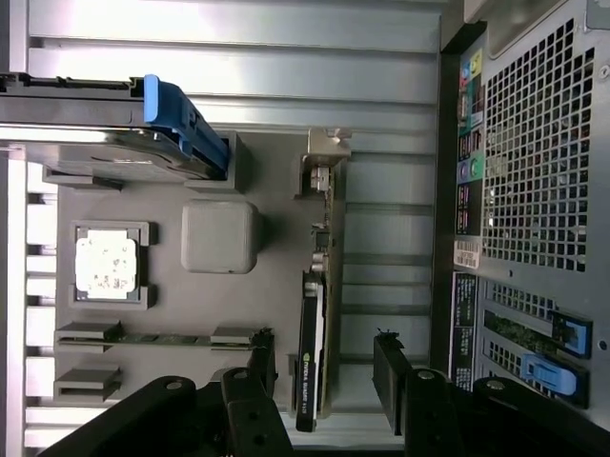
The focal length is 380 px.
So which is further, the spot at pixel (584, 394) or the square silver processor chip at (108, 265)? Looks like the square silver processor chip at (108, 265).
